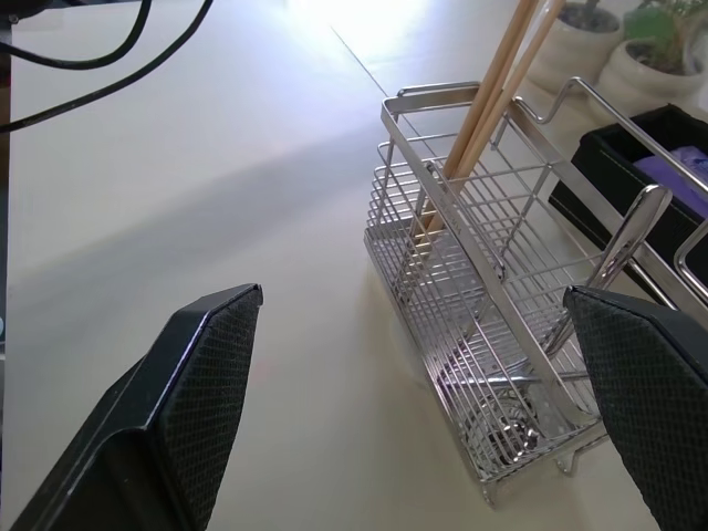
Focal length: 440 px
1. I need to know: is the point at (113, 407) over 1 inch from the camera?
[A] Yes
[B] No
A
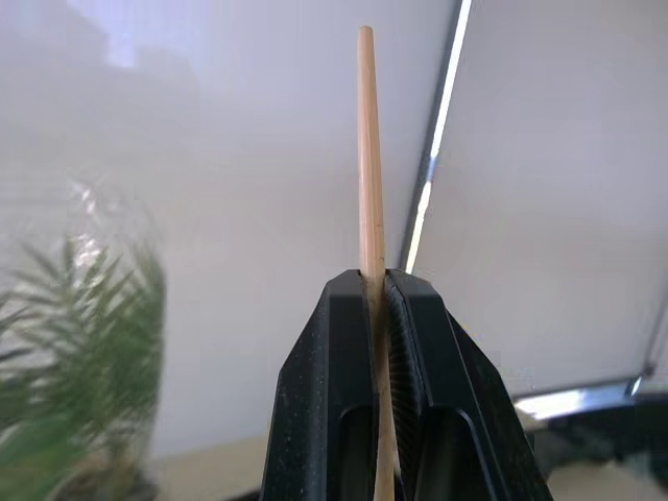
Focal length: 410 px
2. I need to know: is the point at (409, 354) over 1.3 inches from the camera?
[A] Yes
[B] No
A
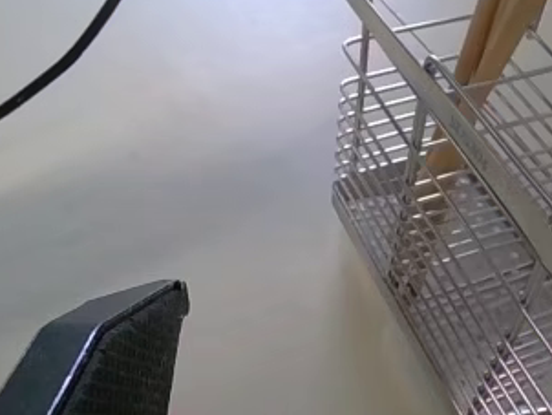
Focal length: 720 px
3. I need to know: is the point at (408, 189) over 30 inches from the camera?
[A] Yes
[B] No
B
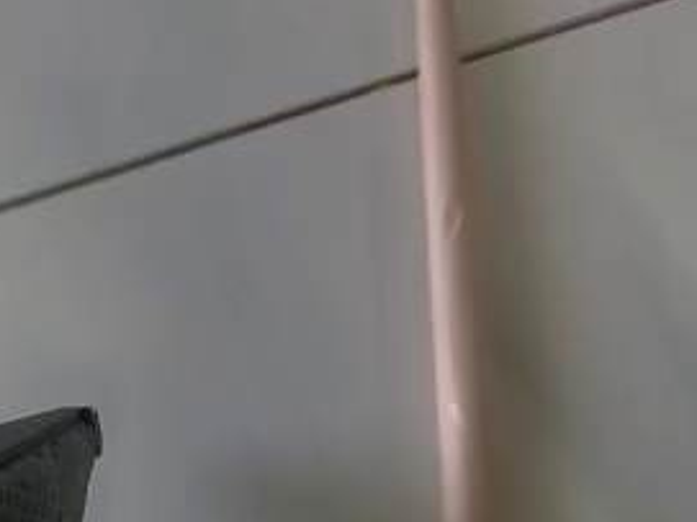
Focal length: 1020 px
4. I need to know: is the point at (183, 284) over 2.5 inches from the camera?
[A] No
[B] Yes
B
